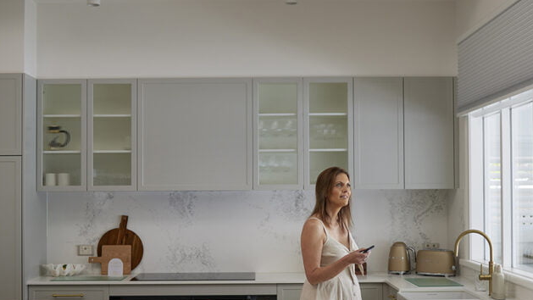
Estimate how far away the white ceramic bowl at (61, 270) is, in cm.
527.7
